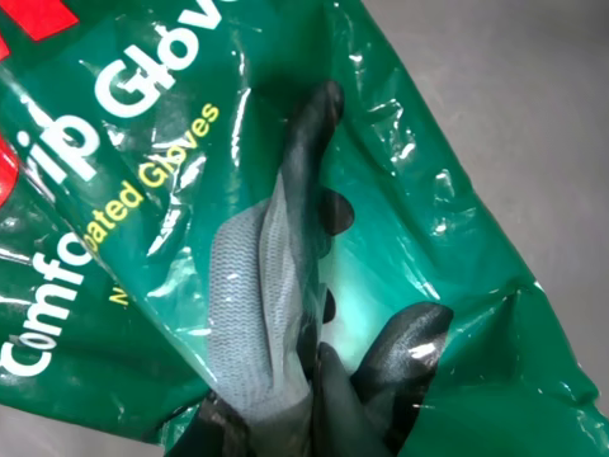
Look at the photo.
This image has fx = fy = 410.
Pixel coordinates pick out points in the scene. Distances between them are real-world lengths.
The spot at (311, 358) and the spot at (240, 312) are 19 mm apart.
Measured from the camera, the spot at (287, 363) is 73 mm away.
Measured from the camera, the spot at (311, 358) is 81 mm away.
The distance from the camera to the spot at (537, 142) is 121 mm.
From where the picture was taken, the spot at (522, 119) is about 121 mm away.
